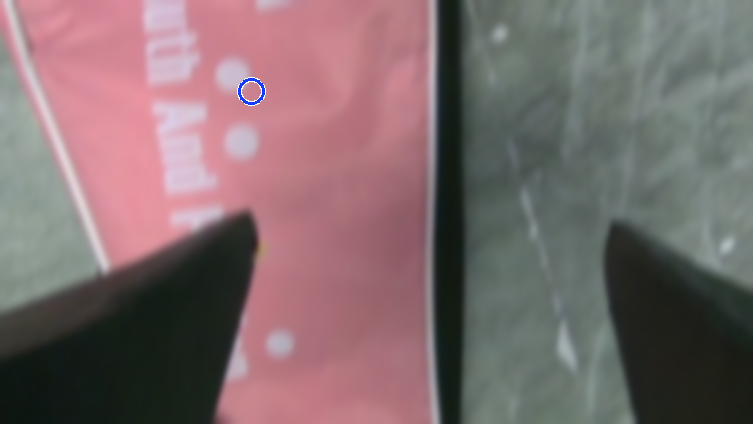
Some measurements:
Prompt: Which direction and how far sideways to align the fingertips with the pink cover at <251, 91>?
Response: left: 2.7 inches

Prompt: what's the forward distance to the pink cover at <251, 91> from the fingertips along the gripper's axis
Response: 3.0 inches

